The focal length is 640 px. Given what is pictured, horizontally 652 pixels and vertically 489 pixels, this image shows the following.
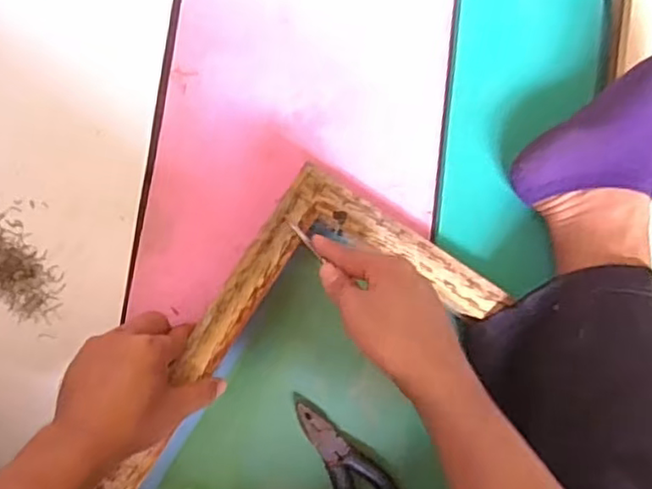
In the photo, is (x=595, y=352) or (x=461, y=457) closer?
(x=461, y=457)

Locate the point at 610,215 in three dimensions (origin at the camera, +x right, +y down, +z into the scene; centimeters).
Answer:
(25.1, -2.5, 59.6)

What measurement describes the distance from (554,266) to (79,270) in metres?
0.436

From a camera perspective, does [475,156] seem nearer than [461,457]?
No

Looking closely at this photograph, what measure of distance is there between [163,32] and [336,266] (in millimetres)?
279

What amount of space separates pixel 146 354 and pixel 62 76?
0.273 metres

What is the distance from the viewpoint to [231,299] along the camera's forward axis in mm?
545

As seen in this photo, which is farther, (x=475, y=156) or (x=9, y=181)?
(x=475, y=156)

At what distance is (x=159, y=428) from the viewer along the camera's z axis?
1.545 ft

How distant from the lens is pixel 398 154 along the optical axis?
643 mm

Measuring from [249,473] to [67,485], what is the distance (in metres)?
0.183

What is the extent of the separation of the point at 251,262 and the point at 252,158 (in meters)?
0.107

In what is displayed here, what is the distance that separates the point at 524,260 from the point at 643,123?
159 mm

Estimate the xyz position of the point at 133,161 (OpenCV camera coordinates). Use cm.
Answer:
(-17.5, -7.5, 57.2)

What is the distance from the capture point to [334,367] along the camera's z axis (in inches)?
22.44

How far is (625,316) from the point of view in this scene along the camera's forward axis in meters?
0.556

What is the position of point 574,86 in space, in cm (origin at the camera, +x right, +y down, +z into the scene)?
(24.5, -15.6, 67.0)

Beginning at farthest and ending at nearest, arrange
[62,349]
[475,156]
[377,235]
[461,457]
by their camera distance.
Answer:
[475,156]
[377,235]
[62,349]
[461,457]

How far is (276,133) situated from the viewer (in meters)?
0.610

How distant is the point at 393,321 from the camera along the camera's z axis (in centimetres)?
44.5

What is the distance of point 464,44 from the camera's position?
0.670 m

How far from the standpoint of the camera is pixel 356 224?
578 millimetres

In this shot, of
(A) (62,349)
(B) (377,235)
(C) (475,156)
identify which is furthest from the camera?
(C) (475,156)
